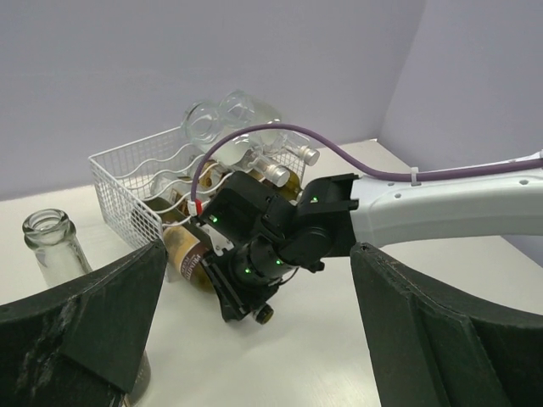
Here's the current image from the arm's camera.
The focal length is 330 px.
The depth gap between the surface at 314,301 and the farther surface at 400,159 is 45.0cm.
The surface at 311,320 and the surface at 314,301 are 3.8cm apart.
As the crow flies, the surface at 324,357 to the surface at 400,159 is 71.3cm.
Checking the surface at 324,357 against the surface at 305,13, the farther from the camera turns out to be the surface at 305,13.
